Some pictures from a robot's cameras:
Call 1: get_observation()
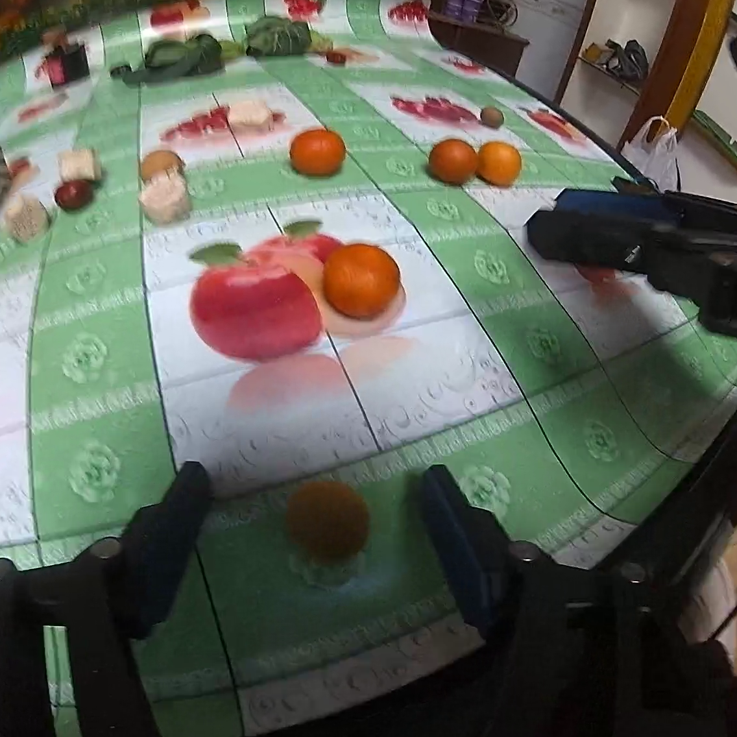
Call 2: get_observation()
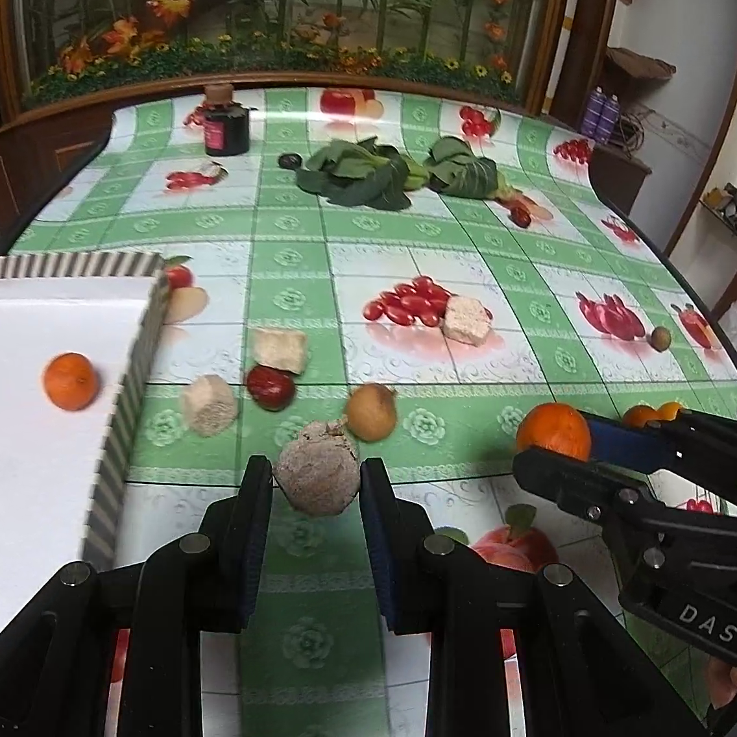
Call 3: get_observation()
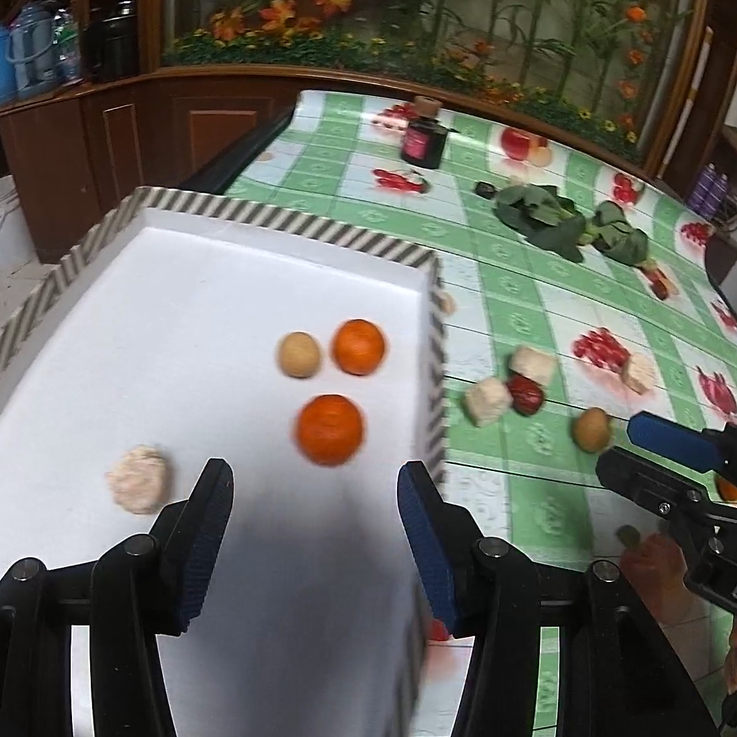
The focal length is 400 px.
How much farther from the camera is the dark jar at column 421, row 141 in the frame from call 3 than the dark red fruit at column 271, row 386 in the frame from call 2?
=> 22.7 centimetres.
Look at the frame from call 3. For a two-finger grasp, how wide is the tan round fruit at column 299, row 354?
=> Roughly 2.4 centimetres.
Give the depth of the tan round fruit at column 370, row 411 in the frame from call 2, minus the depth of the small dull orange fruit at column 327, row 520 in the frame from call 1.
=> 8.0 centimetres.
